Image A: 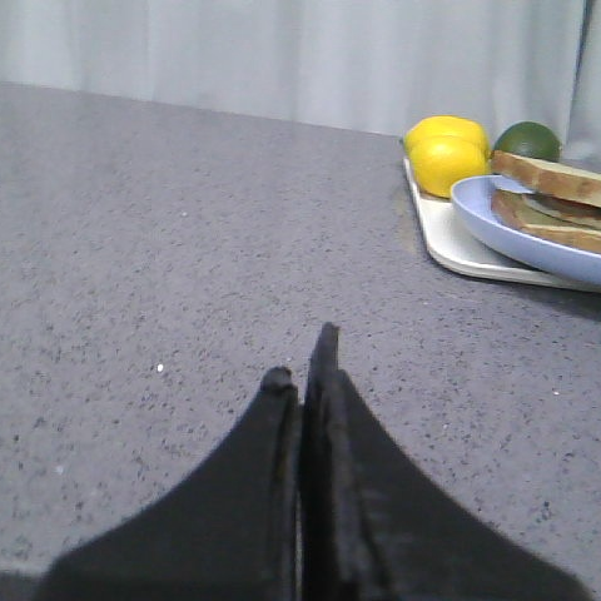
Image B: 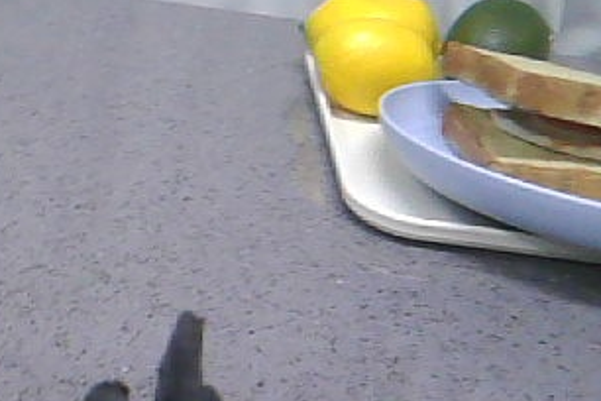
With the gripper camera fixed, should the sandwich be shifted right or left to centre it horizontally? left
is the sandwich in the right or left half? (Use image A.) right
